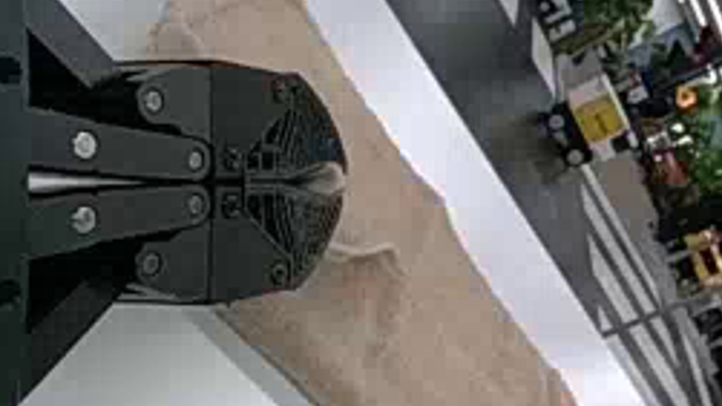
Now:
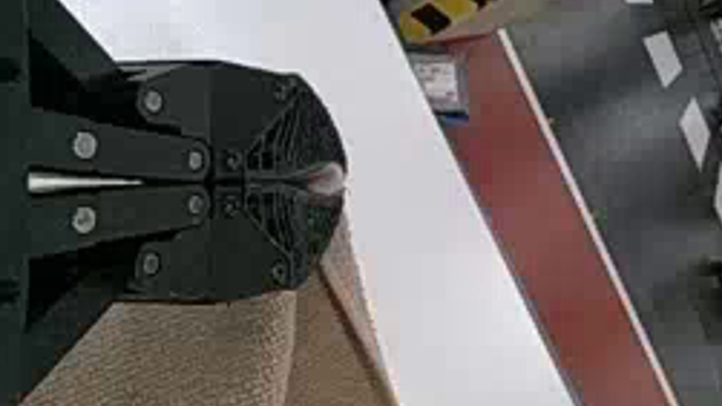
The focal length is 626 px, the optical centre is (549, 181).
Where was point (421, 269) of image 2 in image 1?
[372, 51]
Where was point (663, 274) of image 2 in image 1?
[496, 128]
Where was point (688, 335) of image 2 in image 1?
[527, 181]
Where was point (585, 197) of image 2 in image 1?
hidden
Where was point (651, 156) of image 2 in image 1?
[467, 17]
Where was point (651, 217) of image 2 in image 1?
[477, 75]
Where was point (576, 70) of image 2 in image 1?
out of view
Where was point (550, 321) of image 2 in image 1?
hidden
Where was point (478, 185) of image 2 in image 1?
hidden
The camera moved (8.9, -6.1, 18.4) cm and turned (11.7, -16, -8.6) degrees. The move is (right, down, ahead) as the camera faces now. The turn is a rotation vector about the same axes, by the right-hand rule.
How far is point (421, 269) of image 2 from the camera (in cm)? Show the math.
In image 1: (372, 51)
Lens distortion: small
Corrected for the turn = (372, 51) rotated by (-11.7, 16, 8.6) degrees = (564, 172)
Shift in x = 564 - 421 = 143 px
Pixels from centre = 564 - 549 = 15 px
Depth = (focal length × move right - pixels from centre × move ahead) / shift = (626 × 8.9 - 15 × 18.4) / 143 = (5571.4 - 276) / 143 = 5295.4 / 143 = 37.0 cm
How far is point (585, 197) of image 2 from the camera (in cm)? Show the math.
In image 1: hidden, so can't triangulate
Depth ≈ 323.6 cm
